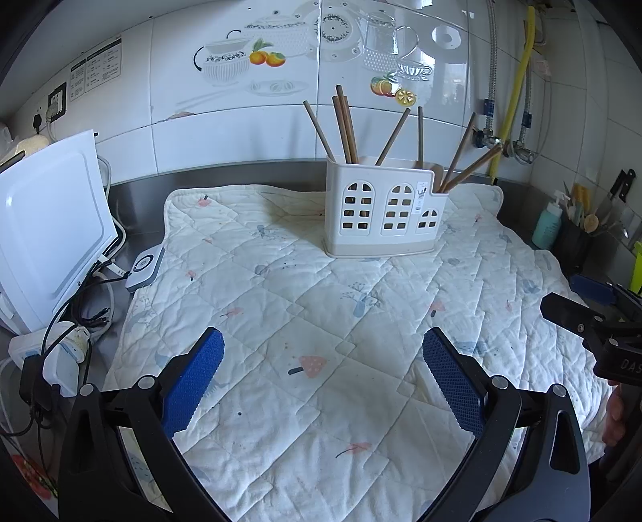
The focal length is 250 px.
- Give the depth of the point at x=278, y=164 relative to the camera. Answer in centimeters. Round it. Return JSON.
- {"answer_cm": 43}
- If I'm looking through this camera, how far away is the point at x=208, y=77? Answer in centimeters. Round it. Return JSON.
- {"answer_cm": 32}
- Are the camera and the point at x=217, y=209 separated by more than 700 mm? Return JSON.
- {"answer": false}
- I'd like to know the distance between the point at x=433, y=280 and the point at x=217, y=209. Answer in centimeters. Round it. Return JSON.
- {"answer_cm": 40}
